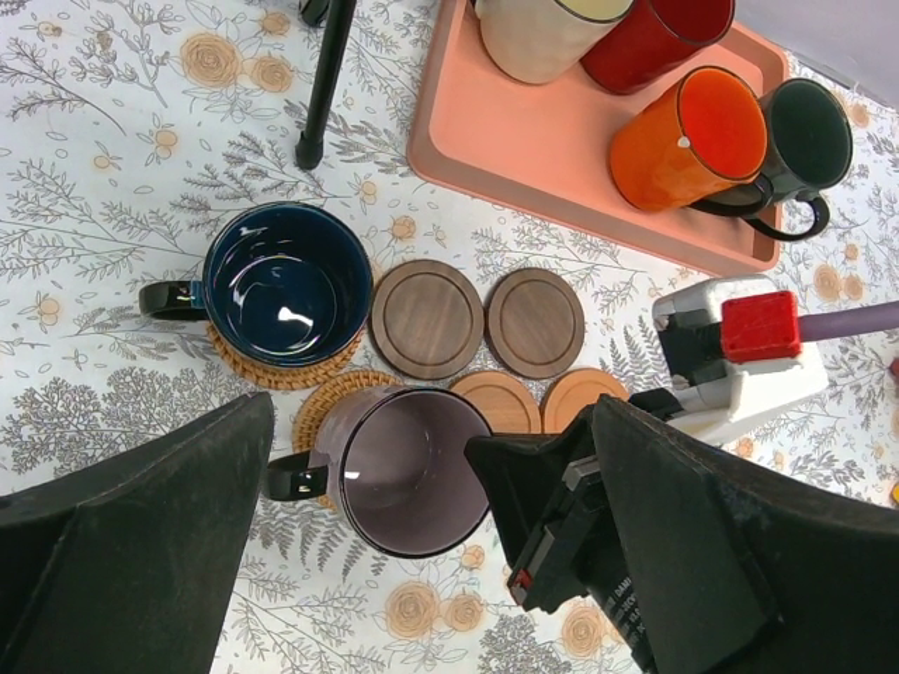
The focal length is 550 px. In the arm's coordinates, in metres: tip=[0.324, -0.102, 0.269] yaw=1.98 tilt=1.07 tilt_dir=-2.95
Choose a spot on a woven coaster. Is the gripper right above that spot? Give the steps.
Woven coaster: pixel (311, 379)
Where the gripper would land: (302, 417)
Gap right in the image: about 0.004 m
Gap up in the image: about 0.025 m
Image right, in the arm's axes = (cos(yaw), sin(yaw)) = (cos(1.98), sin(1.98)) = (-0.398, 0.917)
Image up, in the arm's axes = (-sin(yaw), cos(yaw)) = (-0.917, -0.398)
Move = gap right * image right + gap up * image up = 0.004 * (-0.398, 0.917) + 0.025 * (-0.917, -0.398) = (-0.025, -0.006) m
Goal = tip + move = (0.324, -0.102) + (-0.025, -0.006) = (0.299, -0.108) m
Distance to move = sqrt((-0.025)^2 + (-0.006)^2) = 0.026 m
Lined up (within 0.02 m)? 0.026 >= 0.02, so no
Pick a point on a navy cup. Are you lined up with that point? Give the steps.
Navy cup: pixel (283, 291)
Where the gripper would land: (302, 417)
Gap right in the image: about -0.018 m
Gap up in the image: about 0.082 m
Image right, in the arm's axes = (cos(yaw), sin(yaw)) = (cos(1.98), sin(1.98)) = (-0.398, 0.917)
Image up, in the arm's axes = (-sin(yaw), cos(yaw)) = (-0.917, -0.398)
Move = gap right * image right + gap up * image up = -0.018 * (-0.398, 0.917) + 0.082 * (-0.917, -0.398) = (-0.068, -0.049) m
Goal = tip + move = (0.324, -0.102) + (-0.068, -0.049) = (0.256, -0.151) m
Distance to move = sqrt((-0.068)^2 + (-0.049)^2) = 0.084 m
Lined up (within 0.02 m)? 0.084 >= 0.02, so no
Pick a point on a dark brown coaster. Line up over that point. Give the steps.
Dark brown coaster: pixel (535, 312)
Where the gripper would land: (302, 417)
Gap right in the image: about 0.177 m
Gap up in the image: about 0.084 m
Image right, in the arm's axes = (cos(yaw), sin(yaw)) = (cos(1.98), sin(1.98)) = (-0.398, 0.917)
Image up, in the arm's axes = (-sin(yaw), cos(yaw)) = (-0.917, -0.398)
Move = gap right * image right + gap up * image up = 0.177 * (-0.398, 0.917) + 0.084 * (-0.917, -0.398) = (-0.147, 0.129) m
Goal = tip + move = (0.324, -0.102) + (-0.147, 0.129) = (0.177, 0.027) m
Distance to move = sqrt((-0.147)^2 + 0.129^2) = 0.196 m
Lined up already (within 0.02 m)? 0.196 >= 0.02, so no
